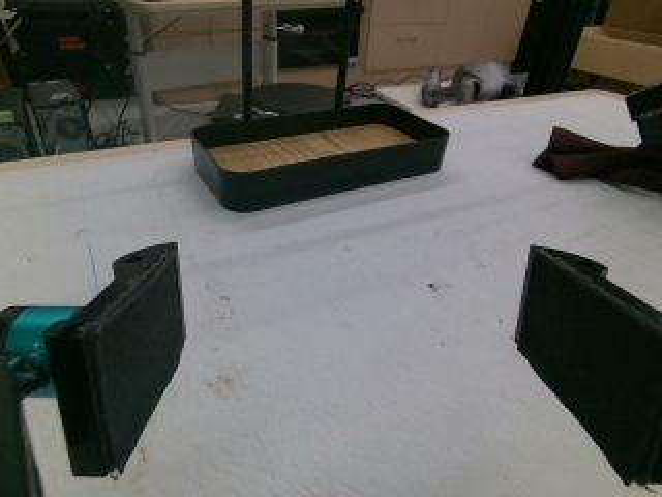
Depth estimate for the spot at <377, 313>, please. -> 0.8 ft
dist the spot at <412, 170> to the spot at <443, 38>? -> 8.5 ft
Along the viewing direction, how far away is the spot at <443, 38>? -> 8.6 ft
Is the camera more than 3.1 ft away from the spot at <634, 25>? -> yes
